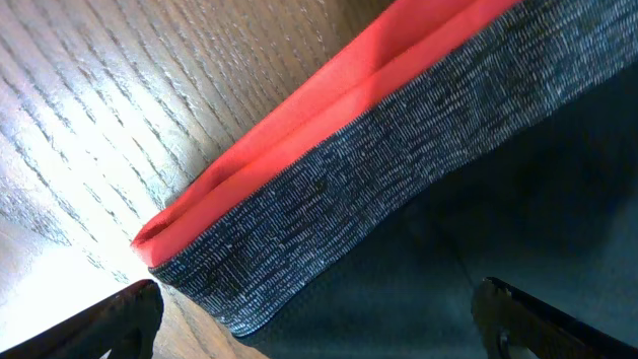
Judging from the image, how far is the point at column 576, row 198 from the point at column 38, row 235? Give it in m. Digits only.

0.206

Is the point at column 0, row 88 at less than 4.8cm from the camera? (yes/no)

no

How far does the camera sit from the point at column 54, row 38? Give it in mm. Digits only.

95

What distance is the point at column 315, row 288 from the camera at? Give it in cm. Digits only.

12.0

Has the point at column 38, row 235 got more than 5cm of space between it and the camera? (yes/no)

yes

